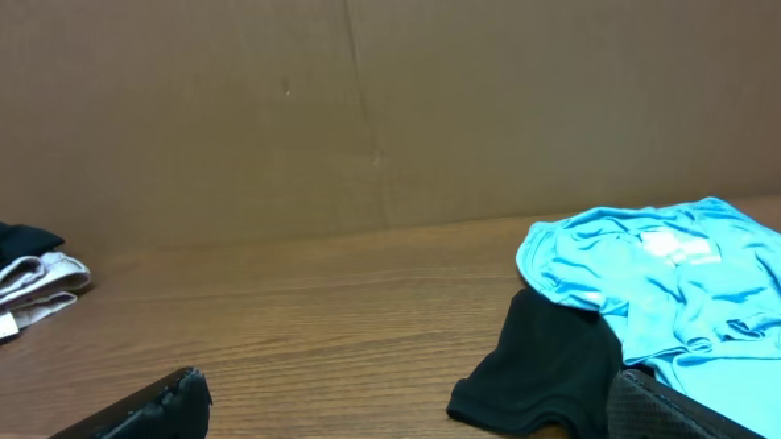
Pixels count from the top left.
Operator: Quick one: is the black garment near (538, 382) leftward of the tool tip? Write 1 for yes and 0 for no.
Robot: 0
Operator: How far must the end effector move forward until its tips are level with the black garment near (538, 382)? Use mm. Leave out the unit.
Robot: 183
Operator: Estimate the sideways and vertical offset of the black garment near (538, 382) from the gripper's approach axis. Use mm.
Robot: right: 101; down: 171
